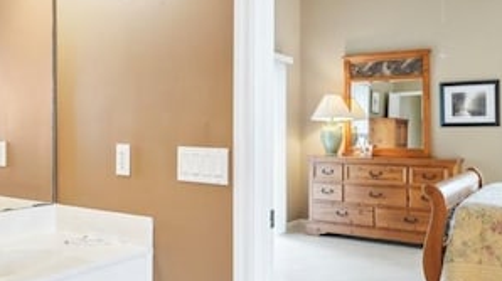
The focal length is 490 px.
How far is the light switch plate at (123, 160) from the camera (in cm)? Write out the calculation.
Opposite edges: (123, 142), (123, 177)
Real size ≈ 12.7 cm
Size in the image = 177 − 142 = 35 px
Depth = focal length × real size / size in the image = 490 × 12.7 / 35 = 177.8 cm
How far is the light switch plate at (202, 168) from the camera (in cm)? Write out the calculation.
Opposite edges: (176, 166), (229, 166)
Real size ≈ 17.8 cm
Size in the image = 229 − 176 = 53 px
Depth = focal length × real size / size in the image = 490 × 17.8 / 53 = 164.6 cm
